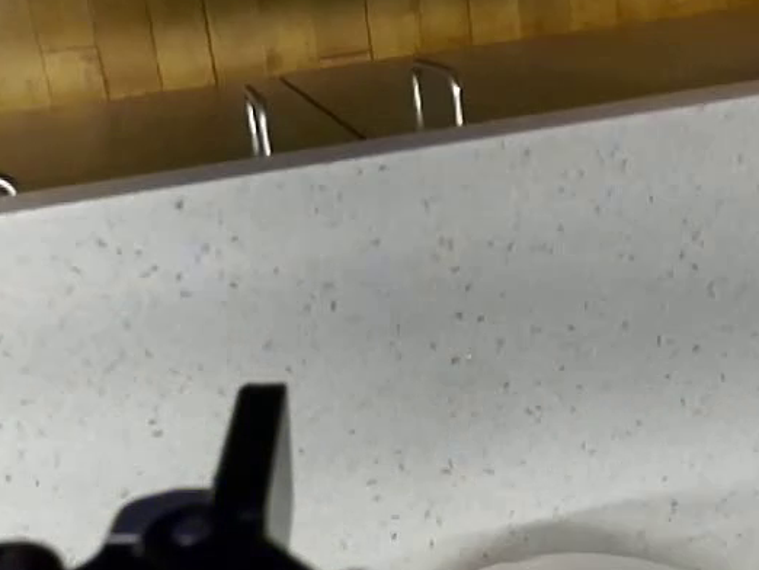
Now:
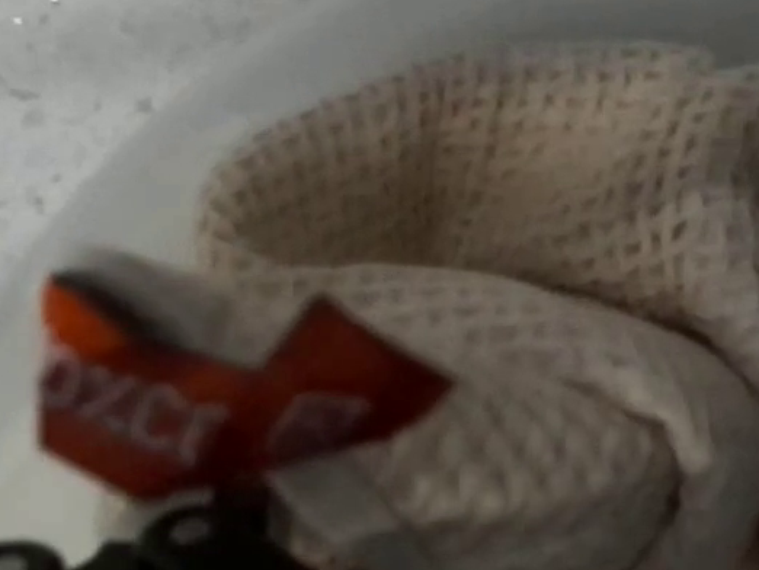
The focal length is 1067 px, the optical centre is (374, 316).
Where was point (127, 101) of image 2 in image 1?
out of view
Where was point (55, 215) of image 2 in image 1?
out of view
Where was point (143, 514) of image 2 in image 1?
on the gripper
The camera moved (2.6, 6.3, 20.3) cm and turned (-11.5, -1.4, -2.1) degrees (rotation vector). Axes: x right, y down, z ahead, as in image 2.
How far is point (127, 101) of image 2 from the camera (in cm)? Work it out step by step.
Match in image 1: out of view, so can't triangulate
Depth by eye ≈ 18.3 cm
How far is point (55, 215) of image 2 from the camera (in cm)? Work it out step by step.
Match in image 1: out of view, so can't triangulate
Depth by eye ≈ 19.0 cm
